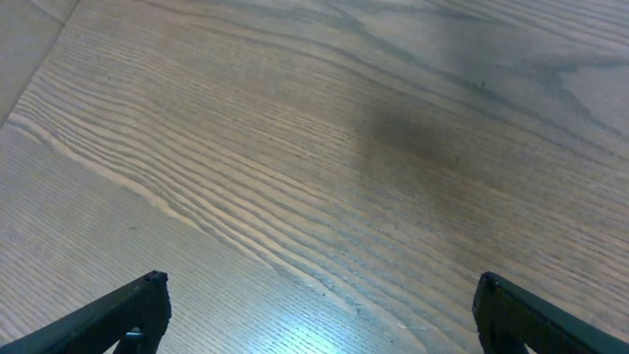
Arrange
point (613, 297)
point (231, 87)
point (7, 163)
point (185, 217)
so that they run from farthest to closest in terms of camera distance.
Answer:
point (7, 163), point (231, 87), point (185, 217), point (613, 297)

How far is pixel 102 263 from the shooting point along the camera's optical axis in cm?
31.7

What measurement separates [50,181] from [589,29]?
0.556 m

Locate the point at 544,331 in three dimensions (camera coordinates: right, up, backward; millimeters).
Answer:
(48, -32, -66)

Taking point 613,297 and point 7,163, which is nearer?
point 613,297

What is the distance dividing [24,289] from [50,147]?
154mm

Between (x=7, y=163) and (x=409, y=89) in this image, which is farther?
(x=7, y=163)

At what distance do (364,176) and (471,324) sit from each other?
0.144 m

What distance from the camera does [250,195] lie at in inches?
11.92

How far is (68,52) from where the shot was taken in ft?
1.281

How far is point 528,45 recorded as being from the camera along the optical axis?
0.926 feet

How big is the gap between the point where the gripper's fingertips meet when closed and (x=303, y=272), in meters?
0.189

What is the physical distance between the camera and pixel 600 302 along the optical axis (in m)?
0.232

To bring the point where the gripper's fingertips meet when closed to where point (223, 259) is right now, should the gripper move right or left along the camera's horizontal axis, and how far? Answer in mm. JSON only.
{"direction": "left", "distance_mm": 85}

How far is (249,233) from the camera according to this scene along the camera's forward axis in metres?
0.295

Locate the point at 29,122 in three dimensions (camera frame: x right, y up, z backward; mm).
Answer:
(-343, 66, -377)

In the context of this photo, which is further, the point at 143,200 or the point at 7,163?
the point at 7,163

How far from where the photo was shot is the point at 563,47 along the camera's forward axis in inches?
10.85

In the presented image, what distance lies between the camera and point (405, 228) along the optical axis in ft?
0.884

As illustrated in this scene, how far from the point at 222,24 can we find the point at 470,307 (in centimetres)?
36.9

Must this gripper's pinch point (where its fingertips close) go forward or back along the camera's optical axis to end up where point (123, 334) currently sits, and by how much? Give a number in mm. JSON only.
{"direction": "back", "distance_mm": 19}

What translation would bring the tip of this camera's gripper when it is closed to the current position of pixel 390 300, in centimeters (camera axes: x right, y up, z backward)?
(6.1, -6.6, -16.4)

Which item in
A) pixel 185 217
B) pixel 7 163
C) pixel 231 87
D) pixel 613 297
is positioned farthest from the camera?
pixel 7 163

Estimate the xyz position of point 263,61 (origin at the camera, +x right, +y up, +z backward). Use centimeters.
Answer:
(-5.5, 12.1, -33.2)

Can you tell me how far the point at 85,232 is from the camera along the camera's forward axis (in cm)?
32.9

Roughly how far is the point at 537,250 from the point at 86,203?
42.7 centimetres

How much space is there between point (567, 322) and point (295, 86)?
0.955 feet
